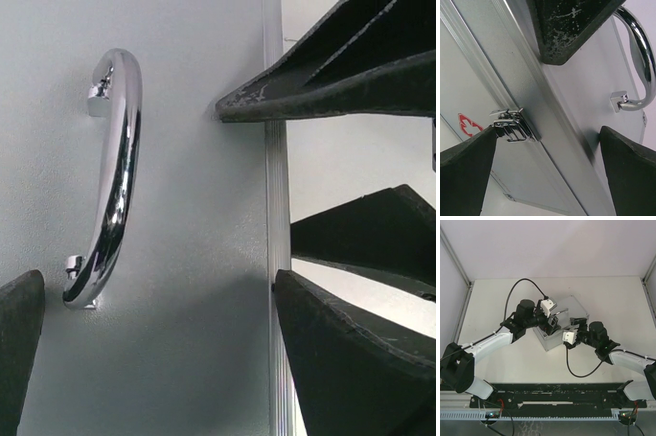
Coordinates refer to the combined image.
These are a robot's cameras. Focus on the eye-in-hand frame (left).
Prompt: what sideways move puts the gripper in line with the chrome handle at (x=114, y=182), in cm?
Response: 1.4 cm left

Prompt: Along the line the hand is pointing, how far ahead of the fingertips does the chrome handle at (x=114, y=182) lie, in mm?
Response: 12 mm

